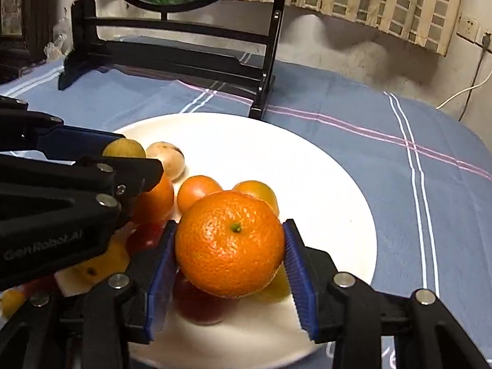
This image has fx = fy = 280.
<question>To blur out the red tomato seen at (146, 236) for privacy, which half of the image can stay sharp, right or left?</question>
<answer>right</answer>
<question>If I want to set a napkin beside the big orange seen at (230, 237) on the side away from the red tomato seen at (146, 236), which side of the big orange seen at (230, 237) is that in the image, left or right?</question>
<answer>right</answer>
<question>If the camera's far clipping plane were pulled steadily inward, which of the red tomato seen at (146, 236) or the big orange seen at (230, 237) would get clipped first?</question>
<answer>the red tomato</answer>
